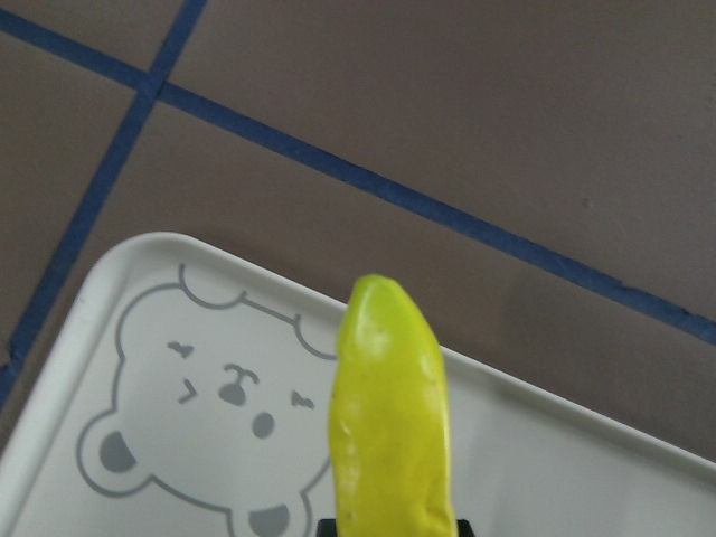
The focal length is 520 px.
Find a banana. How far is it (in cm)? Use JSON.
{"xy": [388, 422], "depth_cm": 12.9}
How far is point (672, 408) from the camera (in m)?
0.23
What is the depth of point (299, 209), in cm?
23.7
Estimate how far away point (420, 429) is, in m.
0.13
